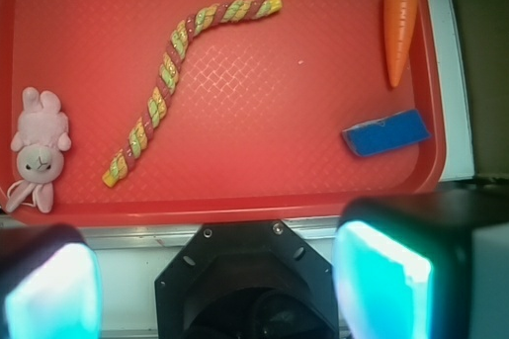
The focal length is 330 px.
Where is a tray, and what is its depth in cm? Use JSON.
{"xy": [315, 86], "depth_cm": 29.7}
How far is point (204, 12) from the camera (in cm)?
28.9
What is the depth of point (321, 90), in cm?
29.7
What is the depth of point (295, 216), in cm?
27.0
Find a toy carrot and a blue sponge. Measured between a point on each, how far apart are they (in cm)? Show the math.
Toy carrot: pixel (399, 27), depth: about 28.2 cm
Blue sponge: pixel (387, 132), depth: about 27.7 cm
Difference across the image: about 9.5 cm
Depth difference = 28.2 - 27.7 = 0.5 cm
Distance = sqrt(difference across the image^2 + depth difference^2) = sqrt(9.5^2 + 0.5^2) = 9.5 cm
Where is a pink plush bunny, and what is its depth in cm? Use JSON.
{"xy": [39, 148], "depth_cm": 26.8}
